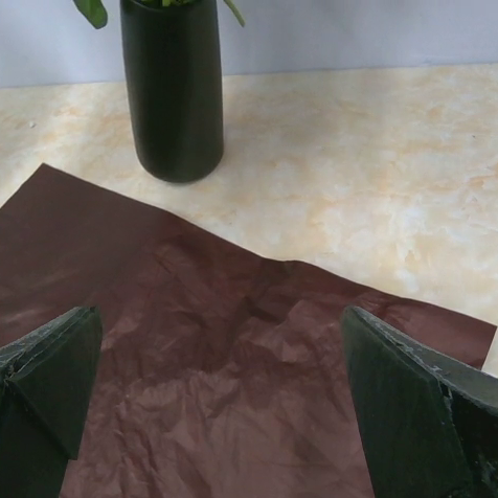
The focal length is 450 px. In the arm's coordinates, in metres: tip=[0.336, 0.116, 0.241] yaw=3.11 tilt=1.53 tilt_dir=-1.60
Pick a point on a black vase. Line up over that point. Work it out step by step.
Black vase: at (172, 34)
Going straight down, the gripper lands at: (298, 468)
Gap right in the image ≈ -0.056 m
Gap up in the image ≈ 0.310 m
Image right, in the arm's axes = (cos(yaw), sin(yaw)) = (cos(3.11), sin(3.11)) = (-1.000, 0.032)
Image up, in the arm's axes = (-sin(yaw), cos(yaw)) = (-0.032, -1.000)
Move = gap right × image right + gap up × image up = -0.056 × (-1.000, 0.032) + 0.310 × (-0.032, -1.000) = (0.046, -0.312) m
New position = tip + move = (0.336, 0.116) + (0.046, -0.312) = (0.382, -0.196) m
Length of the move = √(0.046² + (-0.312)²) = 0.315 m
Lined up before the move (within 0.02 m)? 0.315 ≥ 0.02, so no
